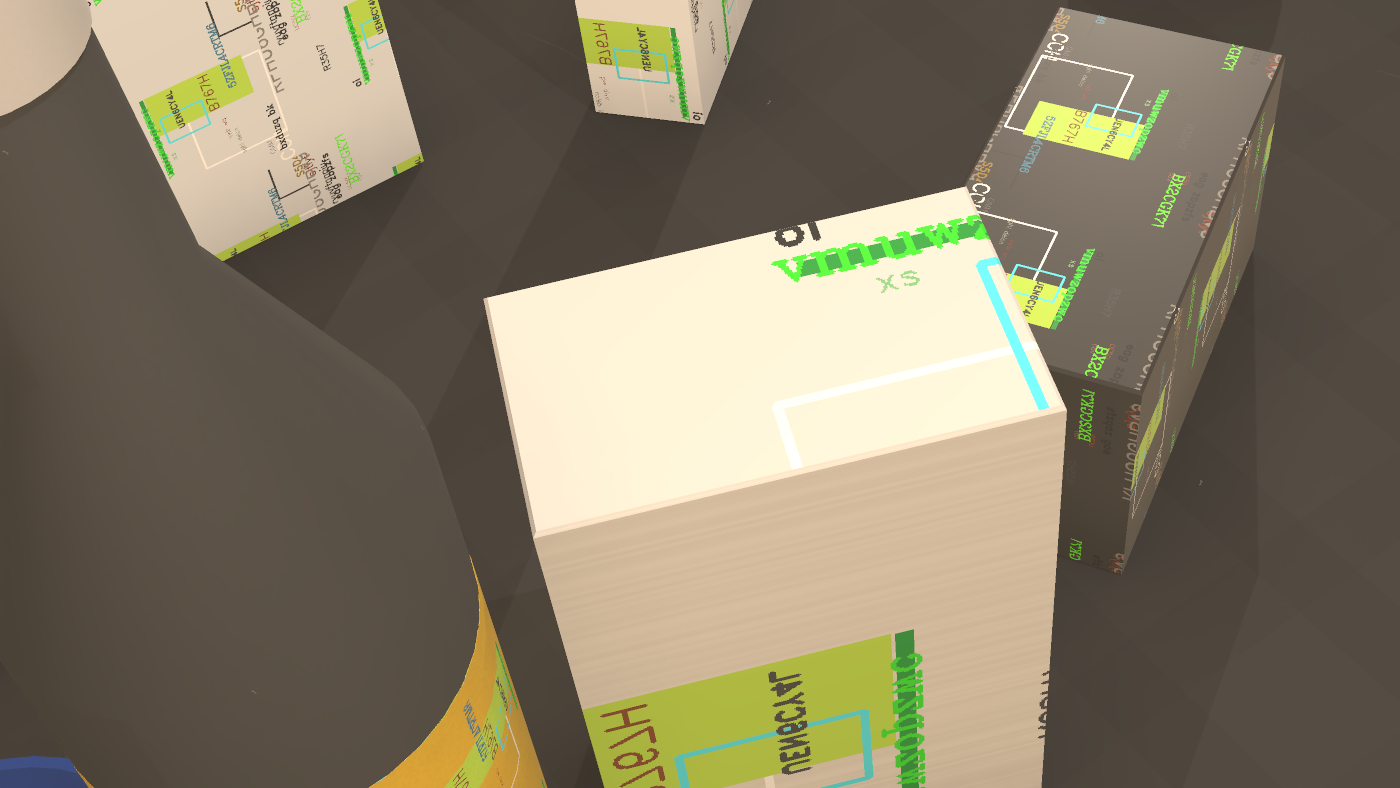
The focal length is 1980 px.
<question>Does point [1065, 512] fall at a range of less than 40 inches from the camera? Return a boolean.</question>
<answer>true</answer>
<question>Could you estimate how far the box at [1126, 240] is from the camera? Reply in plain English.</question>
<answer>Along the camera's viewing axis, the box at [1126, 240] is 19.1 inches out.</answer>
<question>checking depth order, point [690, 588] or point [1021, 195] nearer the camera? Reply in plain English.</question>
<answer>In the comparison between point [690, 588] and point [1021, 195], the closer to the camera is point [690, 588].</answer>
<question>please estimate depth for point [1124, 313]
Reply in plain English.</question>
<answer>Looking through the camera, point [1124, 313] is about 18.5 inches away.</answer>
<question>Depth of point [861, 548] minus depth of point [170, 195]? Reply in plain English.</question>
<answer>Point [861, 548] is more remote from the camera than point [170, 195] by 3.9 inches.</answer>
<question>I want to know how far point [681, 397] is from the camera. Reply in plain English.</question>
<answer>The distance from the camera to point [681, 397] is 14.1 inches.</answer>
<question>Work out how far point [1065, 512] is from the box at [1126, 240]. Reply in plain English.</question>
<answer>From point [1065, 512] to the box at [1126, 240] it is 2.8 inches.</answer>
